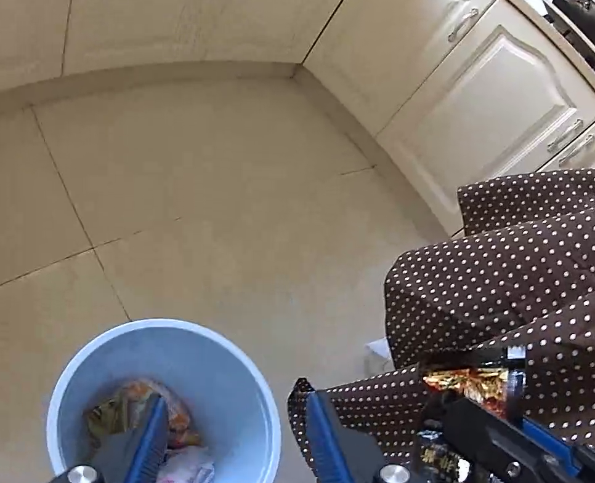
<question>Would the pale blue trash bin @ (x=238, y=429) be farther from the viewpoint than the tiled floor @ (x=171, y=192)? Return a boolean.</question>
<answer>False</answer>
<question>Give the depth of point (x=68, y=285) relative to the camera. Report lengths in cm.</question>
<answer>57.5</answer>
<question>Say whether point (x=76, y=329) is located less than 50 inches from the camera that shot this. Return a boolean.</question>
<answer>True</answer>
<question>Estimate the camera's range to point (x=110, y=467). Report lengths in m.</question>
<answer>0.070</answer>
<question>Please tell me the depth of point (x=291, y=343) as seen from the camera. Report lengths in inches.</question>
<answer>29.2</answer>
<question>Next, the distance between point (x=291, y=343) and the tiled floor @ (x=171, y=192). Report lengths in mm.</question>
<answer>415</answer>
